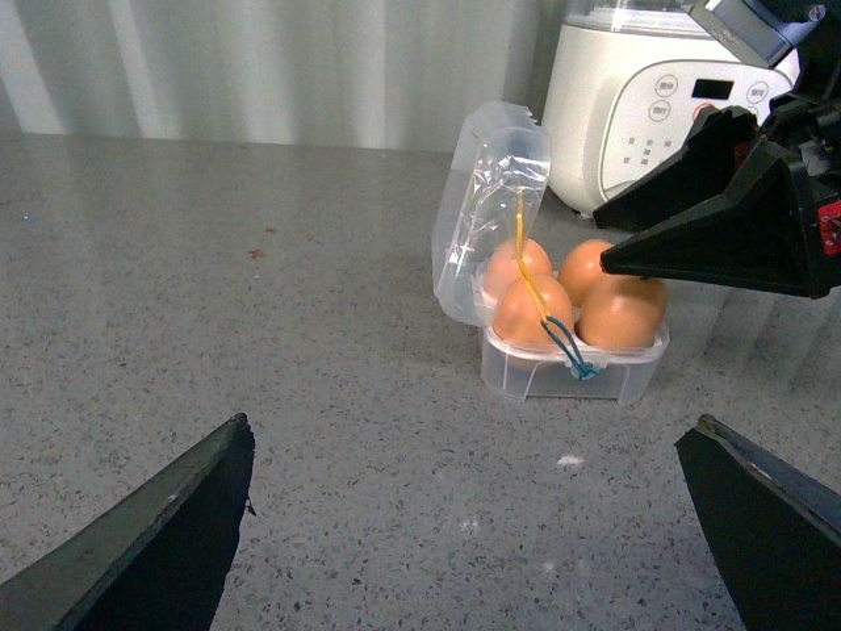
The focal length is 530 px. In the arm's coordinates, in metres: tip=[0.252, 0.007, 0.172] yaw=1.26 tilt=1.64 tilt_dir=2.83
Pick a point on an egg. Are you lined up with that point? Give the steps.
Egg: at (623, 308)
Where the gripper would land, going straight down: below the image
Offset right in the image ≈ 0.096 m
Offset up in the image ≈ 0.157 m
Image right, in the arm's axes = (cos(yaw), sin(yaw)) = (cos(1.26), sin(1.26)) = (0.306, 0.952)
Image up, in the arm's axes = (-sin(yaw), cos(yaw)) = (-0.952, 0.306)
Move = offset right * image right + offset up * image up = 0.096 * (0.306, 0.952) + 0.157 * (-0.952, 0.306) = (-0.120, 0.139) m
Goal = tip + move = (0.252, 0.007) + (-0.120, 0.139) = (0.132, 0.146) m
Distance to move = sqrt((-0.120)^2 + 0.139^2) = 0.184 m
Lined up (within 0.02 m)? 0.184 >= 0.02, so no
